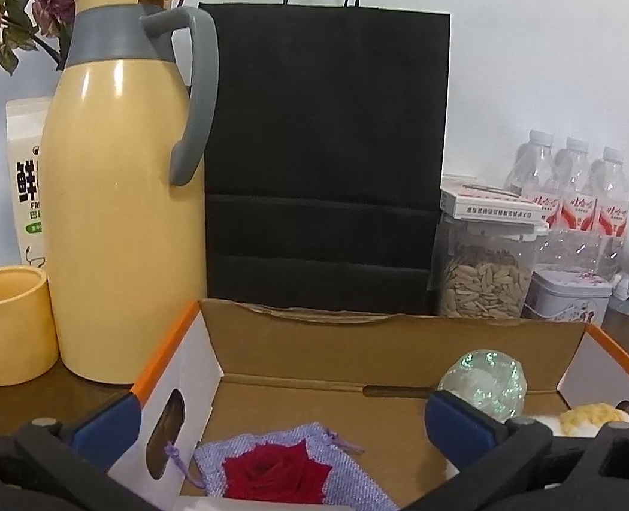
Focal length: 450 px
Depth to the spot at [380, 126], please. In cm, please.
42.2 cm
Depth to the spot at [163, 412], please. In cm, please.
23.0 cm
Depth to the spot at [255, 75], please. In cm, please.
41.5 cm
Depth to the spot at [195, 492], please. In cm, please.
22.6 cm
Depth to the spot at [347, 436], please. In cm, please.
29.3 cm
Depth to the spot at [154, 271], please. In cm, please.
31.5 cm
